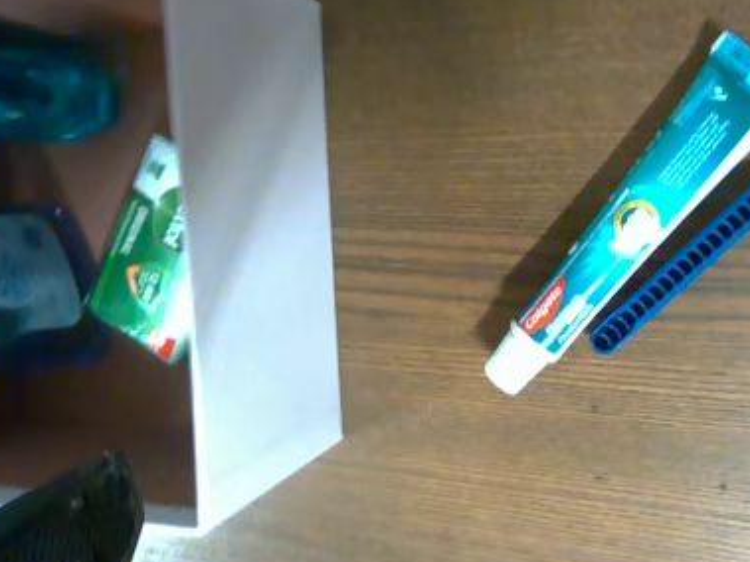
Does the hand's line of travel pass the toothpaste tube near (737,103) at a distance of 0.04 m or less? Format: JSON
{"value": false}
